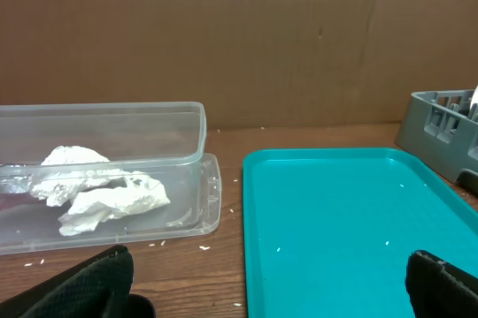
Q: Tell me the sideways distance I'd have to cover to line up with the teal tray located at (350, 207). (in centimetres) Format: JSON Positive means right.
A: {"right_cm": 10.9}
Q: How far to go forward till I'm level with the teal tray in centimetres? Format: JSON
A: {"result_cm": 25.6}
